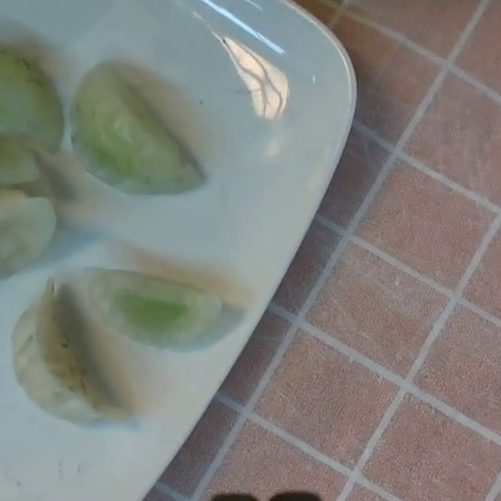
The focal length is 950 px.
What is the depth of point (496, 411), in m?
0.362
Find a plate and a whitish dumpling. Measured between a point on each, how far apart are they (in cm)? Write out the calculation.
Plate: pixel (13, 486), depth ≈ 34.8 cm
Whitish dumpling: pixel (55, 378), depth ≈ 33.0 cm
Gap across the image ≈ 4.5 cm
Depth gap = 34.8 - 33.0 = 1.8 cm
Straight-line distance = sqrt(gap across the image^2 + depth gap^2) = sqrt(4.5^2 + 1.8^2) = 4.8 cm
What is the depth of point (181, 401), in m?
0.348
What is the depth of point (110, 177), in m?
0.360
